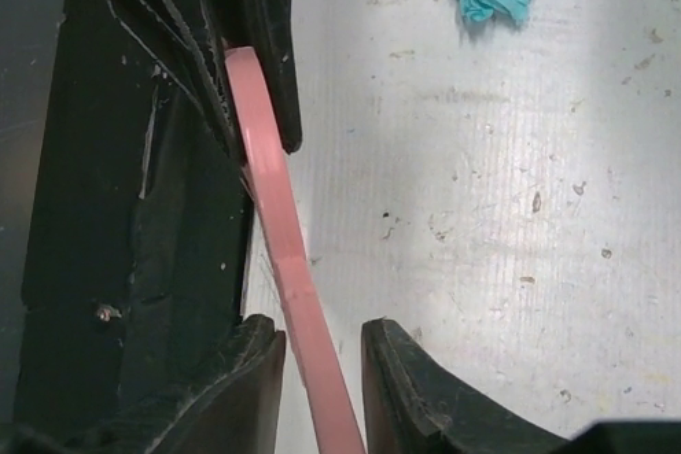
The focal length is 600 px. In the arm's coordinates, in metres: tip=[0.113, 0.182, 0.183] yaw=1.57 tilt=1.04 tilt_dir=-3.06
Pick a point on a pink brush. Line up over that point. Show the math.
Pink brush: pixel (332, 417)
Where the gripper would land: (318, 332)
Error right in the image ≈ 0.006 m
Error up in the image ≈ -0.019 m
Image right, in the arm's axes = (cos(yaw), sin(yaw)) = (cos(1.57), sin(1.57)) = (0.001, 1.000)
Image up, in the arm's axes = (-sin(yaw), cos(yaw)) = (-1.000, 0.001)
Move = error right × image right + error up × image up = 0.006 × (0.001, 1.000) + (-0.019) × (-1.000, 0.001) = (0.019, 0.006) m
Goal = tip + move = (0.113, 0.182) + (0.019, 0.006) = (0.132, 0.188) m
Length of the move = √(0.019² + 0.006²) = 0.01992 m
Lined up already (within 0.02 m)? 0.01992 < 0.02, so yes
